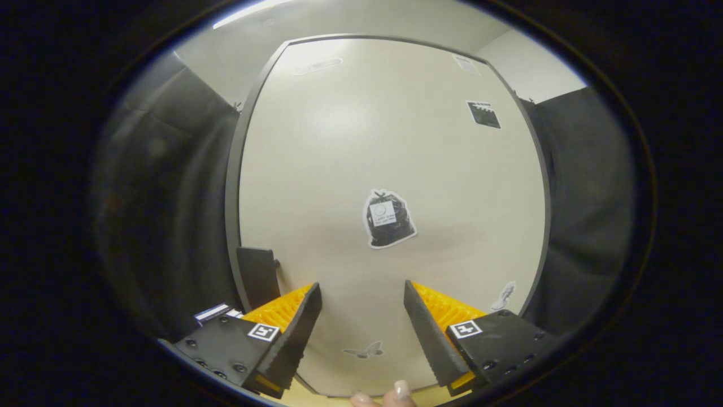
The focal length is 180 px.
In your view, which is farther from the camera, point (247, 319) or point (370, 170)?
point (370, 170)

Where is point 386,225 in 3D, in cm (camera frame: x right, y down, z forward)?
(1.6, 1.4, 15.0)

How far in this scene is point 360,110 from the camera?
0.160 m

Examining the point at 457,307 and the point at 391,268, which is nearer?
the point at 457,307

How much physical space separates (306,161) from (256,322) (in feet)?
0.496

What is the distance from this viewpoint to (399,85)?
0.162 meters

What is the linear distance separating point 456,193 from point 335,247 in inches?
4.65

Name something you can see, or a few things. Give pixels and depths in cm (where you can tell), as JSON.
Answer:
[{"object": "butterfly", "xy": [365, 354]}, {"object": "shoe cabinet door", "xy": [361, 141], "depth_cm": 15.7}, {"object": "dark handle", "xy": [257, 277]}, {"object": "black bag", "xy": [388, 219], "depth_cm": 15.0}]

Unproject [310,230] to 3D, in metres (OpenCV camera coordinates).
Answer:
(-0.049, 0.020, 0.154)

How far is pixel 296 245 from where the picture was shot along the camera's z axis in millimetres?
154

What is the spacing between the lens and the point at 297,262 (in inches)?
6.00

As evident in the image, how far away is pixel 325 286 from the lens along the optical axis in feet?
0.490

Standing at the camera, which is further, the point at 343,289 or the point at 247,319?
the point at 343,289

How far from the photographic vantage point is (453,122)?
15.5 cm

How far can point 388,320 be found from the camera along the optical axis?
143 mm

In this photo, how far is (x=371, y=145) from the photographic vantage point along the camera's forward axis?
0.156 meters

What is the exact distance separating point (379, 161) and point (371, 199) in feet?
0.129

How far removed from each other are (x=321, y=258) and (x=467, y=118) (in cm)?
21.9
